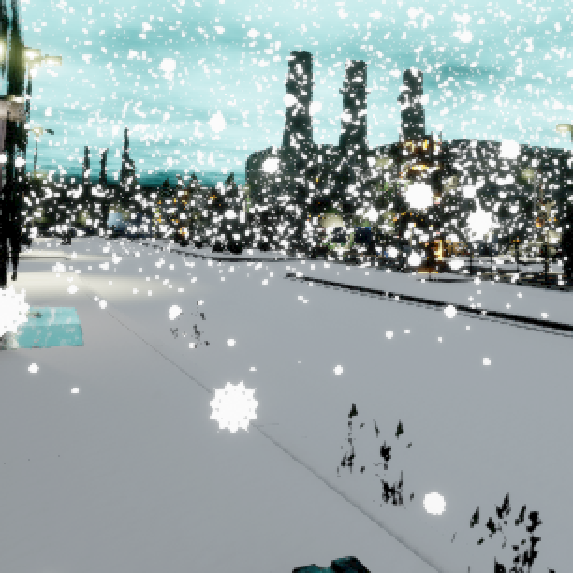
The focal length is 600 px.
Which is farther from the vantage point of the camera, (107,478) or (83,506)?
(107,478)

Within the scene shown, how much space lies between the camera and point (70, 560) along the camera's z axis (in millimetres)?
4944

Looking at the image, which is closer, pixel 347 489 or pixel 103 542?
pixel 103 542

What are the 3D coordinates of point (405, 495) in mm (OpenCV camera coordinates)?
(1270, 2091, 6744)

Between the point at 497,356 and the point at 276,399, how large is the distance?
6.22 m

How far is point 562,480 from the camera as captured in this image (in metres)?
7.18

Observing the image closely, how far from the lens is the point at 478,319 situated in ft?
65.3

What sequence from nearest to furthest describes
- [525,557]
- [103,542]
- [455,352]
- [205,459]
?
[525,557]
[103,542]
[205,459]
[455,352]

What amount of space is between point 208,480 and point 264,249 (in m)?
64.8

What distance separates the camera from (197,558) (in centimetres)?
496

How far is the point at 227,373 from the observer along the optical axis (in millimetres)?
11878

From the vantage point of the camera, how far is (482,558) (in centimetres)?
534

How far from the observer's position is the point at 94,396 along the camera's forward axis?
9226mm

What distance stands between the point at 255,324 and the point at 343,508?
12041mm

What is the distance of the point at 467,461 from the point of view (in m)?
7.69

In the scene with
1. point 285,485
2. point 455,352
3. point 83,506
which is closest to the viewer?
point 83,506

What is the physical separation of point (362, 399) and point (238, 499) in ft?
15.2

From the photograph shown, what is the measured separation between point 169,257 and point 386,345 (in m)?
41.3

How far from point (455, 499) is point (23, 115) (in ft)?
43.4

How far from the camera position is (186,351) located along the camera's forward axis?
1390 cm

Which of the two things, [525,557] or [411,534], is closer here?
[525,557]

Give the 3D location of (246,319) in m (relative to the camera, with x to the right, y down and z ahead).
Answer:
(-1.15, 0.82, 18.74)

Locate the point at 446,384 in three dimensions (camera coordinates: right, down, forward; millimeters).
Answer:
(2958, 1682, 11340)
